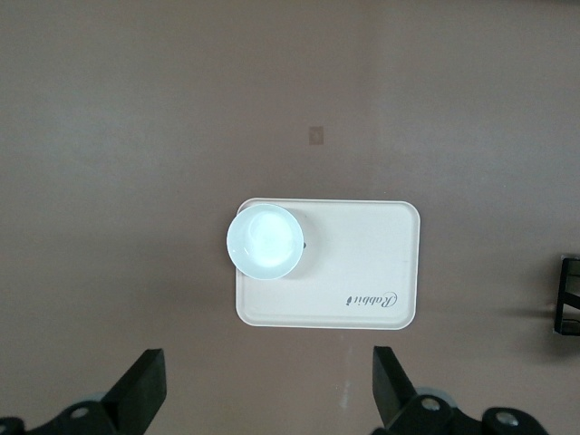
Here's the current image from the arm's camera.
Distance the end effector must still advance to come level with the white bowl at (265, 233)? Roughly is fine.
17 in
